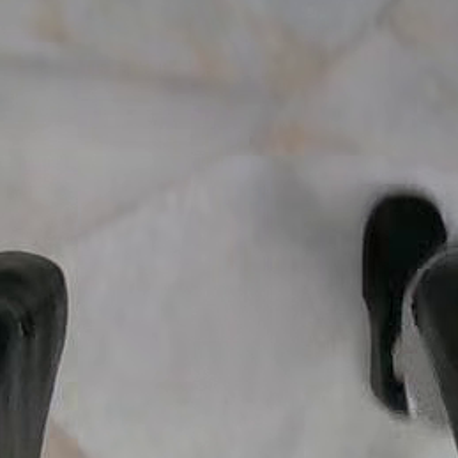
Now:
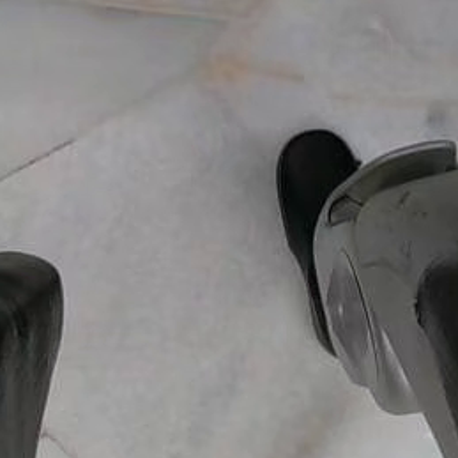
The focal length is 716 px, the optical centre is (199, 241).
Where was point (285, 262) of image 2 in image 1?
[345, 322]
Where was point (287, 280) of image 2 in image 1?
[345, 339]
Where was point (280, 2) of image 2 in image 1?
[339, 73]
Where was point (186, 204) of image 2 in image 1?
[247, 266]
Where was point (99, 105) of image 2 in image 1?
[164, 171]
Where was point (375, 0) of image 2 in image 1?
[432, 71]
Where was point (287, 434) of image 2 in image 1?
out of view
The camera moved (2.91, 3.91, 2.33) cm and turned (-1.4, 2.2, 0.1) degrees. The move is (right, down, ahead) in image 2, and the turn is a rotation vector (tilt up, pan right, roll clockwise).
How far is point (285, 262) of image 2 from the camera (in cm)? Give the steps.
Match in image 1: (345, 322)
Lens distortion: small
Corrected for the turn = (345, 322) rotated by (1.4, -2.2, -0.1) degrees = (316, 304)
Disparity in y = 304 - 262 = 42 px
Pixels from centre = 304 - 241 = 63 px
Depth = (focal length × move down - pixels from centre × move ahead) / disparity = (716 × 3.91 - 63 × 2.33) / 42 = (2799.56 - 146.79) / 42 = 2652.77 / 42 = 63.2 cm
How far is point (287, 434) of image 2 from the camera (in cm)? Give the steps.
Match in image 1: out of view, so can't triangulate
Depth by eye ≈ 63.8 cm
